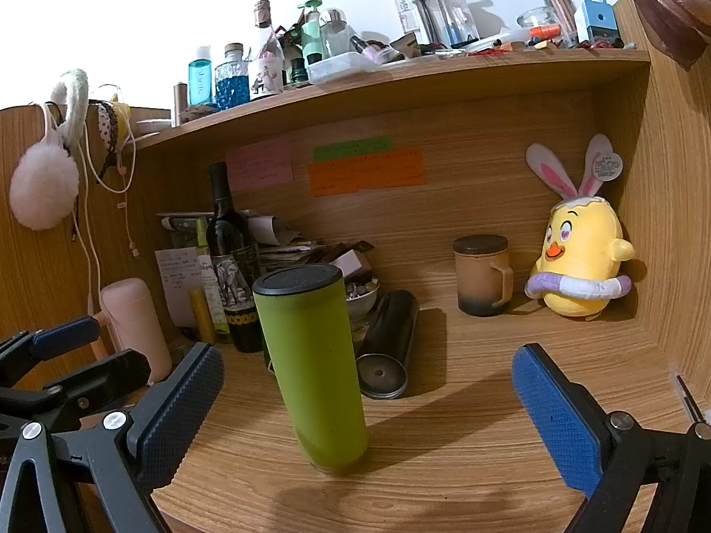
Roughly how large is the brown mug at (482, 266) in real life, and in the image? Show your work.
Actual size ≈ 12.8 cm
Endpoints: (480, 234), (487, 315)
Size in the image = √((487 − 480)² + (315 − 234)²) = 81 px
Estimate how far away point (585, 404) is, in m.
0.069
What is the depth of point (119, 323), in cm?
37.6
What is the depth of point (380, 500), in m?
0.222
